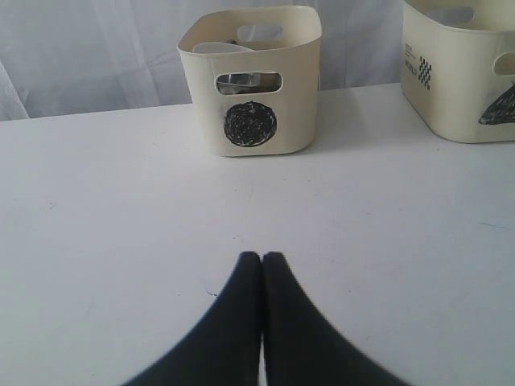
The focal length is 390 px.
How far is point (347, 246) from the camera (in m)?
0.368
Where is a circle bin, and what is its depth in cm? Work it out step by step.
Position in the image: (251, 121)
Edge pixels: (189, 87), (318, 77)
Span in pixels = sqrt((318 - 189)**2 + (87 - 77)**2) = 129 px
Real span ~ 15.7 cm
Distance from the camera = focal length * real span / span in pixels = 390 * 15.7 / 129 = 47.5 cm
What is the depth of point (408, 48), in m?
0.585
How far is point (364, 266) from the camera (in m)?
0.346
